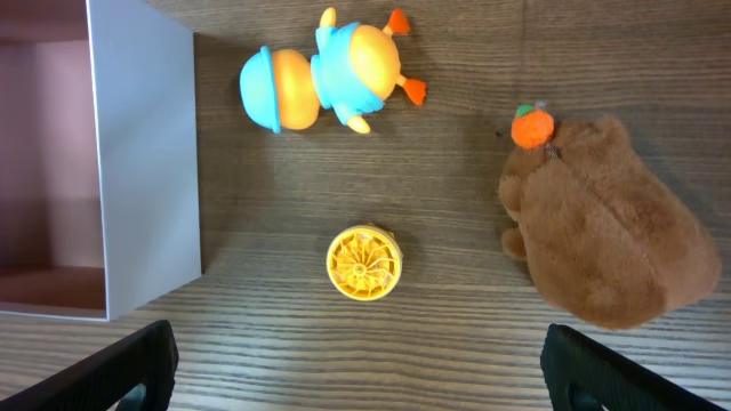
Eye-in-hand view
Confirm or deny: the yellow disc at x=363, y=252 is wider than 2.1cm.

Yes

